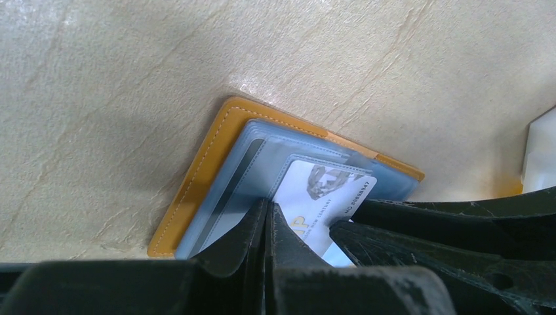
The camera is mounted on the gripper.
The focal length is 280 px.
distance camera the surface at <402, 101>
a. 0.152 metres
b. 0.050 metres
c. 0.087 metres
a

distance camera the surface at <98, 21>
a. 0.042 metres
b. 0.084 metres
b

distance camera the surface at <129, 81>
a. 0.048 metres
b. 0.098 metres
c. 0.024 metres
b

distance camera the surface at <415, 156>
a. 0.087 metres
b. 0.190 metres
b

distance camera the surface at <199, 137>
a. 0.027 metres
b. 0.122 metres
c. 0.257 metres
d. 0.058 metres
b

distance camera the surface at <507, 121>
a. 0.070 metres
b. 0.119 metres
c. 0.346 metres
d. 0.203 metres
d

